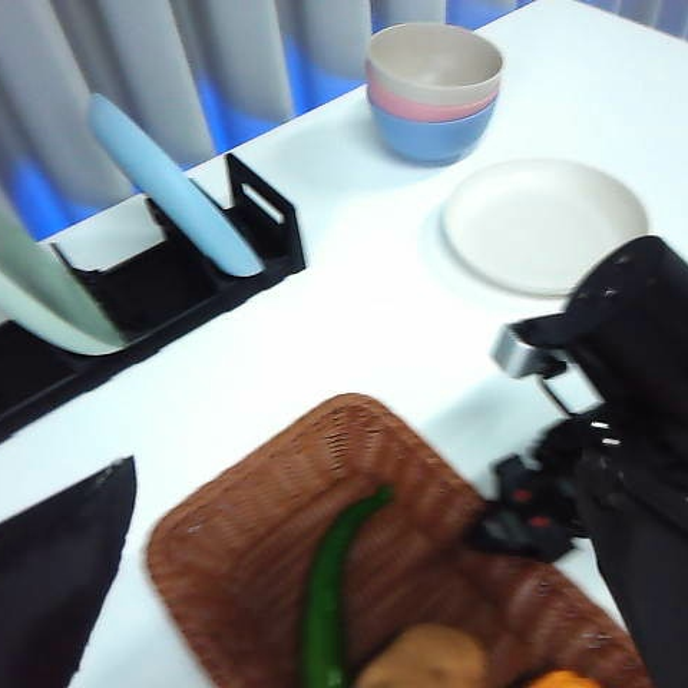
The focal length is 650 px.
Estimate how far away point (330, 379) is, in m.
0.572
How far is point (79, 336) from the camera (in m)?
0.499
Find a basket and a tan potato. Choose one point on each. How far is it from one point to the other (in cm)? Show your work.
Basket: pixel (231, 552), depth ≈ 45.9 cm
Tan potato: pixel (432, 655), depth ≈ 35.7 cm
Offset across the image ≈ 13.2 cm
Depth offset = 45.9 - 35.7 = 10.2 cm
Distance = √(offset across the image² + depth offset²) = √(13.2² + 10.2²) = 16.7 cm
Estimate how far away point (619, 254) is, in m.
0.317
